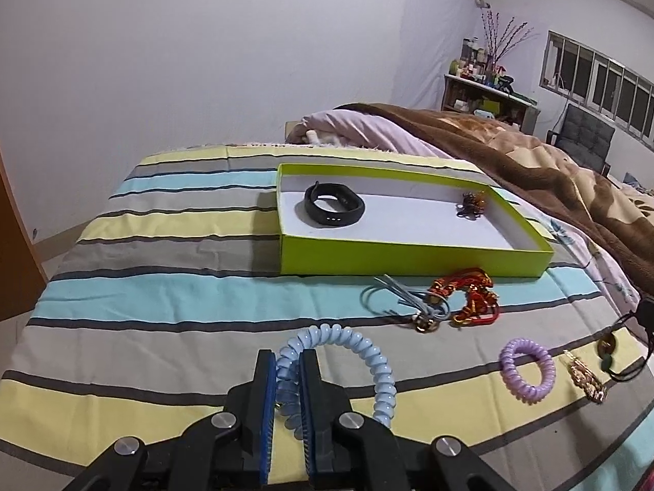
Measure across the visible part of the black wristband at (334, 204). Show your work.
Real span ≈ 5.9 cm
Edge pixels: (304, 202), (365, 207)
Apparent span = √((365 - 304)² + (207 - 202)²) = 61 px
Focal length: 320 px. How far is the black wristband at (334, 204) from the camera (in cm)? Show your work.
Distance from the camera = focal length × real span / apparent span = 320 × 5.9 / 61 = 31.0 cm
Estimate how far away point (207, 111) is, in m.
1.16
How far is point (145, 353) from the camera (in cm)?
17.7
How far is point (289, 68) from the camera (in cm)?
123.2
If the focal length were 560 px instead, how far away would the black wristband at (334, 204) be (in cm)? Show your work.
Distance from the camera = focal length × real span / apparent span = 560 × 5.9 / 61 = 54.2 cm
